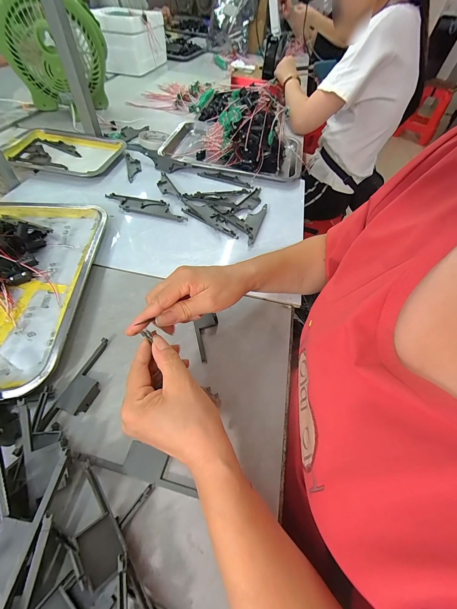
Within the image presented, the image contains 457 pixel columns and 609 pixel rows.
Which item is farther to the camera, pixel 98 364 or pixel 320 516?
pixel 98 364

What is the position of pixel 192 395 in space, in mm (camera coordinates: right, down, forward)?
(-29, 74, 205)

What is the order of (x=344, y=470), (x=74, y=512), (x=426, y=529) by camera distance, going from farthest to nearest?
(x=74, y=512) → (x=344, y=470) → (x=426, y=529)

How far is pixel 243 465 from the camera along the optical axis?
25.8cm

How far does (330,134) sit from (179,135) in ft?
1.864

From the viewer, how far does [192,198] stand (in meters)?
0.531

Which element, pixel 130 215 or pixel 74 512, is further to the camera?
pixel 130 215

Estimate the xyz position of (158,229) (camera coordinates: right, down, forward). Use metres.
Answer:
(-0.134, -0.143, 0.479)

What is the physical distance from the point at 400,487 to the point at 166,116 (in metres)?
1.062

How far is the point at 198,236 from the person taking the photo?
473 mm

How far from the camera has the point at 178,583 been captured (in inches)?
8.22

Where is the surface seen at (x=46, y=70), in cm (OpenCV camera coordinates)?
(-46.5, -60.0, 64.1)

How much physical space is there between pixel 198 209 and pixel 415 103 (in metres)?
0.896

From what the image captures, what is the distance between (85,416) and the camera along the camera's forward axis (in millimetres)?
279

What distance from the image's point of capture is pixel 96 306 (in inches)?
14.27

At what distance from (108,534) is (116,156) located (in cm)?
69.9

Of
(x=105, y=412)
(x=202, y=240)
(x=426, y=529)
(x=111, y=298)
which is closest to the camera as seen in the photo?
(x=426, y=529)

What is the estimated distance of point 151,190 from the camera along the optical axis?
1.833 ft

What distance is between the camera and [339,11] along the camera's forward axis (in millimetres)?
969

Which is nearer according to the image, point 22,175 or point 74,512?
point 74,512

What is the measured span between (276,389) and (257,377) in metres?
0.028

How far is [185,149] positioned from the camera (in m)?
0.669

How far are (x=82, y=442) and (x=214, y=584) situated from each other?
0.177 metres
